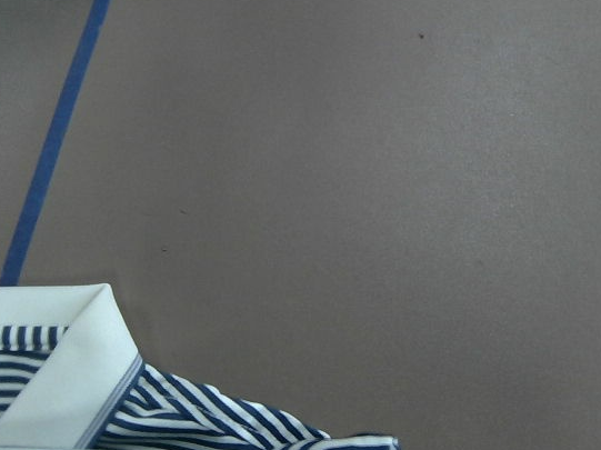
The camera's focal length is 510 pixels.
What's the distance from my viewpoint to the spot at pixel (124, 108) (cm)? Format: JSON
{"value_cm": 27.6}

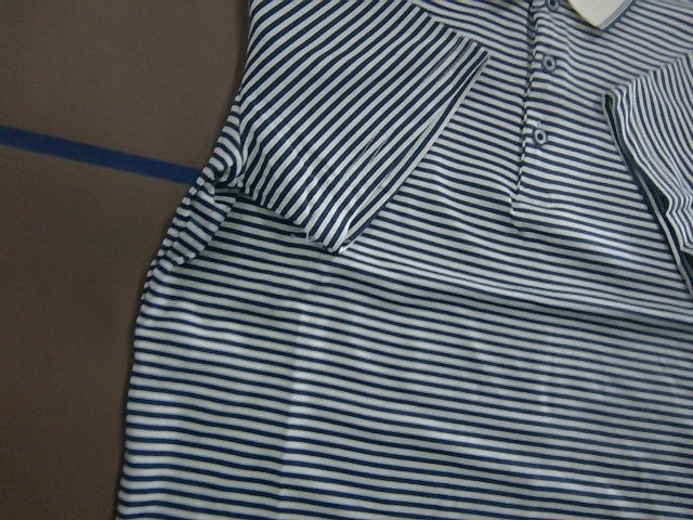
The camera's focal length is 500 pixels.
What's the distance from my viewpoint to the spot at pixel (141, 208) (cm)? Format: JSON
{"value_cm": 26.5}

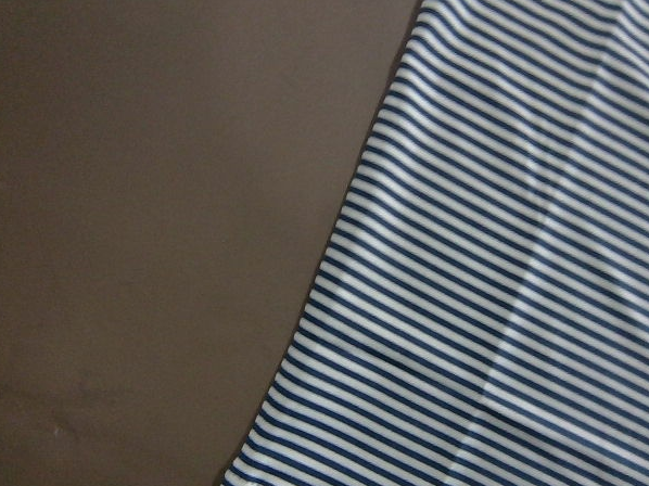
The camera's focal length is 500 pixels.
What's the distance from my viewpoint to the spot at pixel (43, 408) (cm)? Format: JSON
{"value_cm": 20.4}

